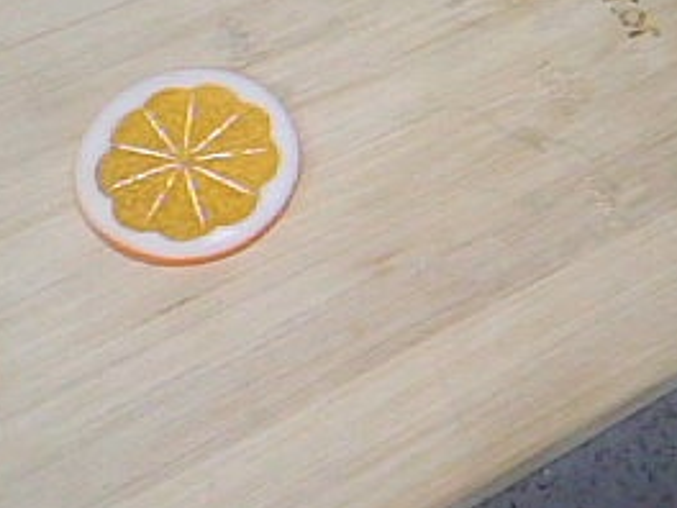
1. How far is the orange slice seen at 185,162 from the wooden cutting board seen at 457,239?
7.3 cm
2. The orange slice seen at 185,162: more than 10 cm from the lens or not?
Yes
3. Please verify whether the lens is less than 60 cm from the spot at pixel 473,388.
Yes
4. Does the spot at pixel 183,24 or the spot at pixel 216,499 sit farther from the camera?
The spot at pixel 183,24
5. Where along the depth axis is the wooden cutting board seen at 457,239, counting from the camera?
32.0 cm
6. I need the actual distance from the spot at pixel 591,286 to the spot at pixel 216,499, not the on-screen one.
10.2 cm
